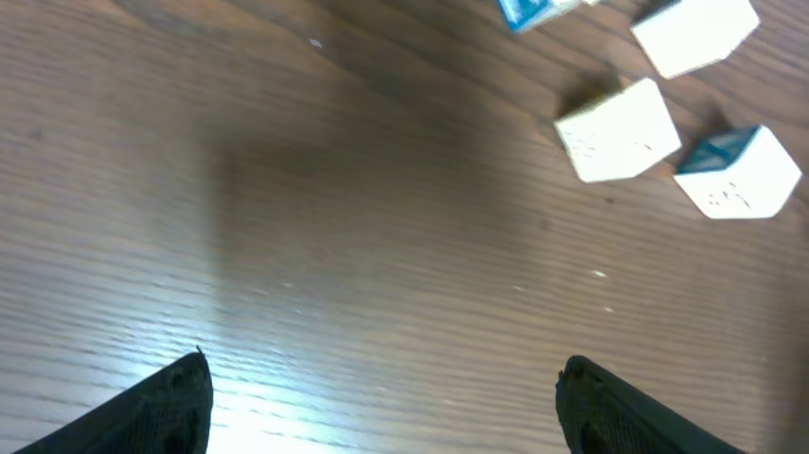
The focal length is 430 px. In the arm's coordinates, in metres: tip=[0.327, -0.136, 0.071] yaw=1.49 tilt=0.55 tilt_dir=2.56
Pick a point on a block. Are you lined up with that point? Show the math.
Block: at (739, 173)
Spot straight below the gripper: (325, 313)
Offset right in the image ≈ 0.179 m
Offset up in the image ≈ 0.062 m
Image right, in the arm's axes = (cos(yaw), sin(yaw)) = (cos(1.49), sin(1.49)) = (0.081, 0.997)
Image up, in the arm's axes = (-sin(yaw), cos(yaw)) = (-0.997, 0.081)
Move = offset right × image right + offset up × image up = 0.179 × (0.081, 0.997) + 0.062 × (-0.997, 0.081) = (-0.047, 0.183) m
Target = tip + move = (0.327, -0.136) + (-0.047, 0.183) = (0.280, 0.047) m
Length of the move = √((-0.047)² + 0.183²) = 0.189 m
Lined up (within 0.02 m)? 0.189 ≥ 0.02, so no
